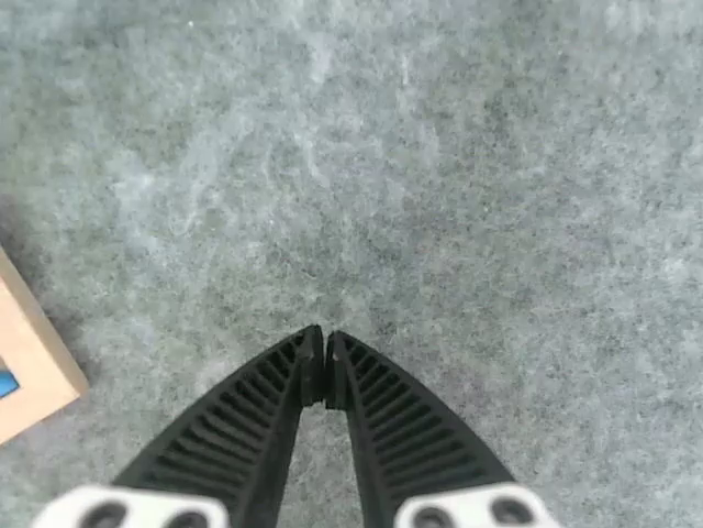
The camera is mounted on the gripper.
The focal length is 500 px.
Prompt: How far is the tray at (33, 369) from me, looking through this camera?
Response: Roughly 12.3 centimeters from the viewpoint.

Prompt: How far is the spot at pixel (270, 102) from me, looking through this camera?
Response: Roughly 13.3 centimeters from the viewpoint.

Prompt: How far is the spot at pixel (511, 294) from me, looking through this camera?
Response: Roughly 14.4 centimeters from the viewpoint.

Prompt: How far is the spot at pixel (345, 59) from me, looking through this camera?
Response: Roughly 13.5 centimeters from the viewpoint.

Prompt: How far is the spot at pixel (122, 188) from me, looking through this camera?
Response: Roughly 13.0 centimeters from the viewpoint.

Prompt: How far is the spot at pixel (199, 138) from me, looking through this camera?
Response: Roughly 13.2 centimeters from the viewpoint.

